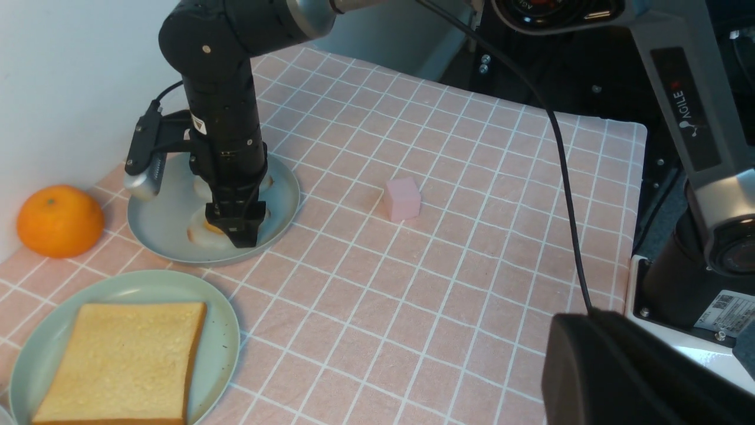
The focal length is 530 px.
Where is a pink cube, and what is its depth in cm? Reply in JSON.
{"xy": [402, 199], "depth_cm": 62.9}
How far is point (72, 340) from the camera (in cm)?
48.8
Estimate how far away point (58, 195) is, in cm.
56.5
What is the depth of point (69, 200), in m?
0.57
